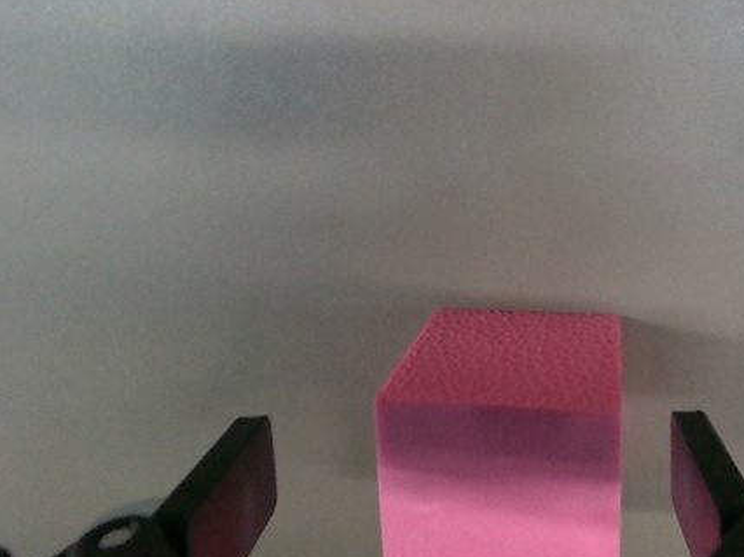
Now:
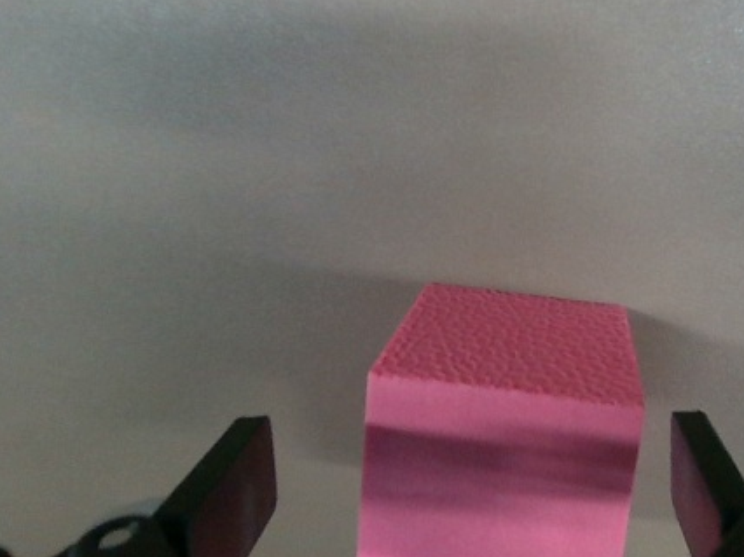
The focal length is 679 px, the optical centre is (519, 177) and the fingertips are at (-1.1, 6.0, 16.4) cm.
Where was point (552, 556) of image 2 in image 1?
[556, 556]
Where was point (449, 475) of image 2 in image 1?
[456, 485]
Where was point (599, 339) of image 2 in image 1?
[590, 349]
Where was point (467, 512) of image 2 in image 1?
[476, 517]
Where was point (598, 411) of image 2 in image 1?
[581, 419]
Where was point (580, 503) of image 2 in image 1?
[576, 508]
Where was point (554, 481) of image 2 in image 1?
[550, 487]
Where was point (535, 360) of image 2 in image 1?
[527, 374]
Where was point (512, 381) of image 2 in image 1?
[503, 396]
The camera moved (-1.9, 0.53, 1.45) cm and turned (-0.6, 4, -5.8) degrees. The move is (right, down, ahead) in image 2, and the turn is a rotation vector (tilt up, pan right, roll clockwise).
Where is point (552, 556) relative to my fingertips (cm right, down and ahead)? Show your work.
Same point in image 1: (556, 556)
Lens distortion: small
Corrected for the turn = (556, 556) rotated by (0.6, -4, 5.8) degrees = (471, 546)
Shift in x = 471 − 552 = -81 px
Pixels from centre = 471 − 519 = -48 px
Depth = (focal length × move right − pixels from centre × move ahead) / shift = (679 × (-1.9) − (-48) × 1.45) / (-81) = (-1290.1 − (-69.6)) / (-81) = -1220.5 / (-81) = 15.1 cm
Right of the camera = (x − centre x) × depth / focal length = (552 − 519) × 15.1 / 679 = 0.7 cm
Down from the camera = (y − centre y) × depth / focal length = (556 − 177) × 15.1 / 679 = 8.4 cm
From the fingertips = (right, down, depth) − fingertips = (0.7, 8.4, 15.1) − (-1.1, 6.0, 16.4) = (1.8, 2.4, -1.3) cm
Is that point where the fingertips would close? no
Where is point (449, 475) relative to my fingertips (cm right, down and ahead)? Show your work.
Same point in image 1: (456, 485)
Lens distortion: small
Corrected for the turn = (456, 485) rotated by (0.6, -4, 5.8) degrees = (378, 469)
Shift in x = 378 − 449 = -71 px
Pixels from centre = 378 − 519 = -141 px
Depth = (focal length × move right − pixels from centre × move ahead) / shift = (679 × (-1.9) − (-141) × 1.45) / (-71) = (-1290.1 − (-204.45)) / (-71) = -1085.65 / (-71) = 15.3 cm
Right of the camera = (x − centre x) × depth / focal length = (449 − 519) × 15.3 / 679 = -1.6 cm
Down from the camera = (y − centre y) × depth / focal length = (475 − 177) × 15.3 / 679 = 6.7 cm
From the fingertips = (right, down, depth) − fingertips = (-1.6, 6.7, 15.3) − (-1.1, 6.0, 16.4) = (-0.5, 0.7, -1.1) cm
Is that point where the fingertips would close? yes
